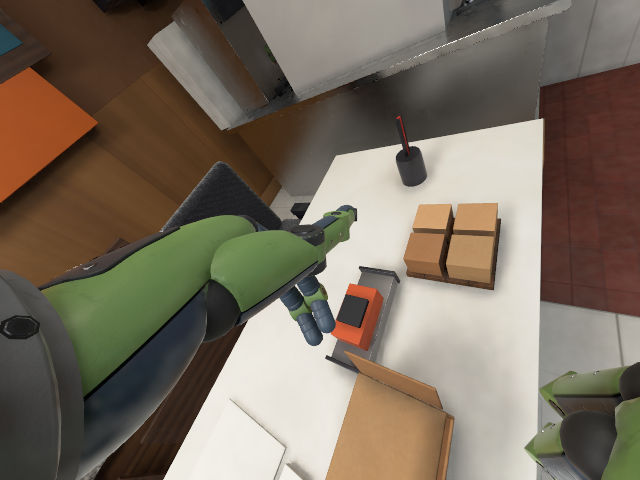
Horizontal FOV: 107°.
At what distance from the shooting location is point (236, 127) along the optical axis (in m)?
1.984

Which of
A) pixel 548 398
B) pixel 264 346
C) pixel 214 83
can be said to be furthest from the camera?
pixel 214 83

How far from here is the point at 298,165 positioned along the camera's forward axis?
2.158 m

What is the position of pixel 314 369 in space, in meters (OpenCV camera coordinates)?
(-0.015, 0.358, 0.658)

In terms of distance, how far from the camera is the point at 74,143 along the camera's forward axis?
1.553 meters

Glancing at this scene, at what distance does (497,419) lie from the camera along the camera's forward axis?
438 millimetres

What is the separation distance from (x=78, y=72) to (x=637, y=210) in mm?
3206

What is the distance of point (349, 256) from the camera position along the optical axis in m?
0.824

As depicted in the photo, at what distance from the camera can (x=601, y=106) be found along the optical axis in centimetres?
147.1

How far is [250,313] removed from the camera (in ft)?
0.273

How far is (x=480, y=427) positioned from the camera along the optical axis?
0.443 metres

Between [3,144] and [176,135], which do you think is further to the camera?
[176,135]

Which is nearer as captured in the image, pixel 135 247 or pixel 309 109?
pixel 135 247

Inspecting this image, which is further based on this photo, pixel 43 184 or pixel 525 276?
pixel 43 184

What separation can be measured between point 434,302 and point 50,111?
2.240 meters

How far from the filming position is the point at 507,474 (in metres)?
0.397

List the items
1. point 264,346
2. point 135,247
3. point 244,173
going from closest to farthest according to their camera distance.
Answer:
point 135,247 → point 264,346 → point 244,173

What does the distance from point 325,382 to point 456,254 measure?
18.14 inches

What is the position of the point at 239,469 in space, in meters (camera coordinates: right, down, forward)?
(-0.203, 0.577, 0.599)

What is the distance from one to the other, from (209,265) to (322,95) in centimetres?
161.7

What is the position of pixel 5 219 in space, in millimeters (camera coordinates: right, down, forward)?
(-1796, -117, 1361)

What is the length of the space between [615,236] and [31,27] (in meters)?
3.273

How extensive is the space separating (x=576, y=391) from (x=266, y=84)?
7.340 feet
